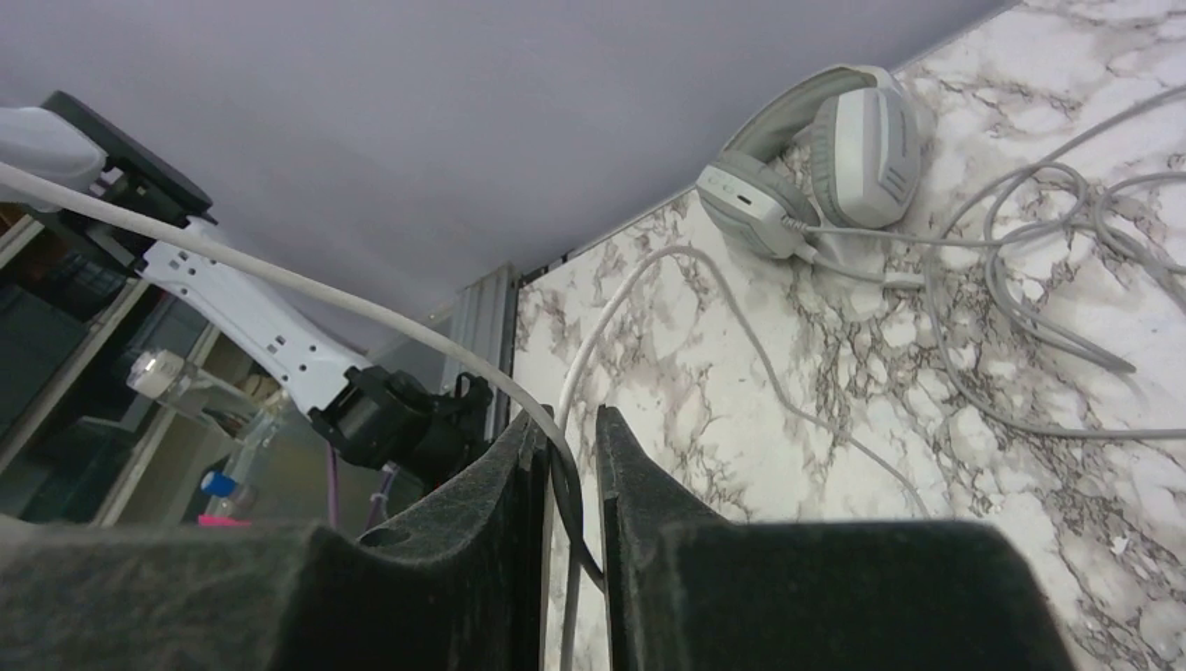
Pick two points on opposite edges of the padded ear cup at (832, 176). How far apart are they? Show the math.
Real size: about 9.4 cm
Opposite edges: (818, 109), (843, 225)
Size in pixels = sqrt((843 - 818)^2 + (225 - 109)^2) = 119 px
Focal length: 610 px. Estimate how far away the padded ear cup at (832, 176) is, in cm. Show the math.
Depth = focal length * real size / size in pixels = 610 * 9.4 / 119 = 48.2 cm
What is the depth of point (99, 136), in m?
0.48
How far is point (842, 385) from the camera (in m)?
0.42
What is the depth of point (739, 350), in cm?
49.6
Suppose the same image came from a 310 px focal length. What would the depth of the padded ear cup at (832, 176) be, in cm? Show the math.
Depth = focal length * real size / size in pixels = 310 * 9.4 / 119 = 24.5 cm
